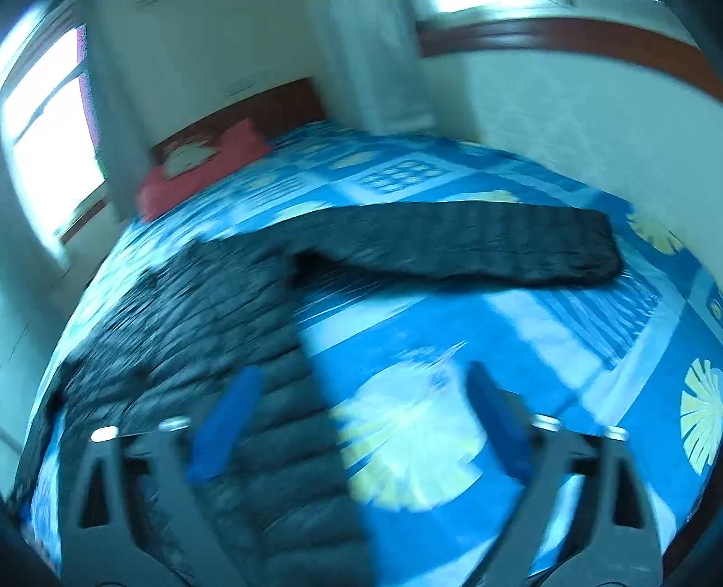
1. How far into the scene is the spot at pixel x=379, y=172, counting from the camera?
61 centimeters
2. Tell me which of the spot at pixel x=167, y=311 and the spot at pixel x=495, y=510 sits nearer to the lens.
the spot at pixel x=495, y=510
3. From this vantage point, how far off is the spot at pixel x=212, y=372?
28 centimeters
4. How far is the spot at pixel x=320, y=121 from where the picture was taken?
153 centimeters
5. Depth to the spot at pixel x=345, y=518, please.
14 centimeters
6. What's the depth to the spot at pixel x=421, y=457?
17 centimeters
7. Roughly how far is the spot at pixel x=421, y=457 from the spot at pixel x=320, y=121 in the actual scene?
184 centimeters
